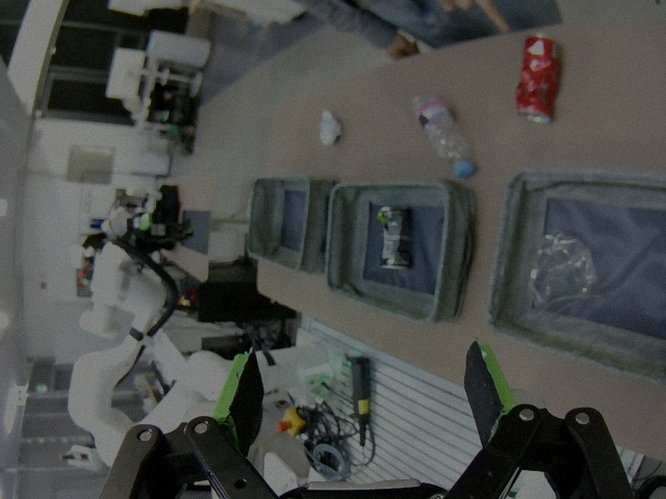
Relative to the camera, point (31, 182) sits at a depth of 4.84 m.
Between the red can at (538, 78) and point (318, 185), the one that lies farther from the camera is point (318, 185).
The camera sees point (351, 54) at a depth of 2.26 m.
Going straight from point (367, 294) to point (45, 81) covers 7.15 m.
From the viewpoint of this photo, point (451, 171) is 0.62 m away.
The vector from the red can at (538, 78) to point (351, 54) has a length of 2.13 m.
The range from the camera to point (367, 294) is 0.77 m.
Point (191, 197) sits 2.23 m from the camera.
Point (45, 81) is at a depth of 4.75 m.
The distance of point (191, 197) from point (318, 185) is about 1.64 m.
